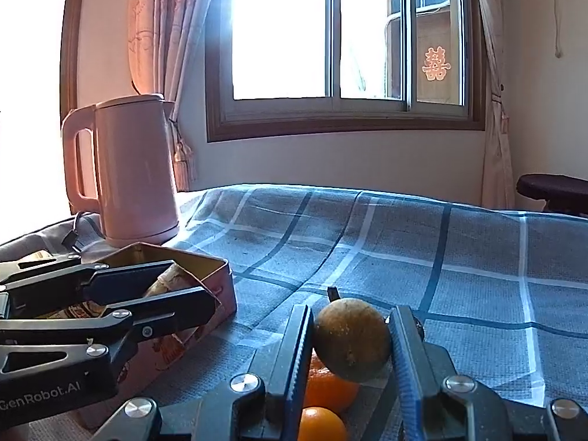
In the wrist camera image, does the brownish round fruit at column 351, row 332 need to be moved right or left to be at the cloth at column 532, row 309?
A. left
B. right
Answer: B
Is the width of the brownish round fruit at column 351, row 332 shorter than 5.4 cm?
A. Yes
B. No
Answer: A
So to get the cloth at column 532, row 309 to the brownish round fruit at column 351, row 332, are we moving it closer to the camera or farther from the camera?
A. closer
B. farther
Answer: A
